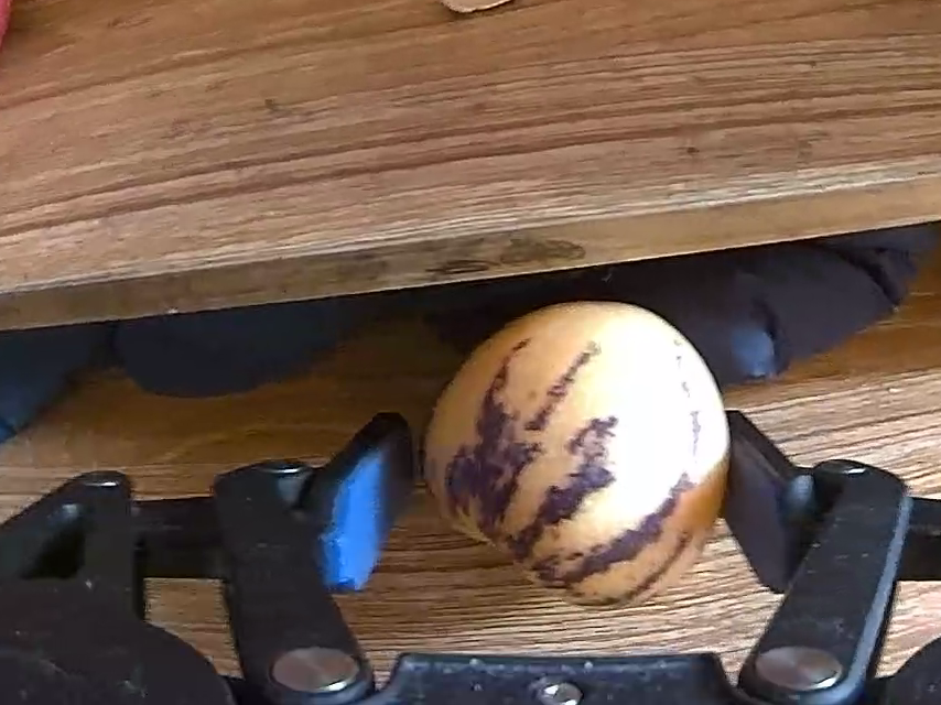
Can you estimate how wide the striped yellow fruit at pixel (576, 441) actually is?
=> 4.4 cm
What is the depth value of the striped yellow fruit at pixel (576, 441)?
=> 10.9 cm
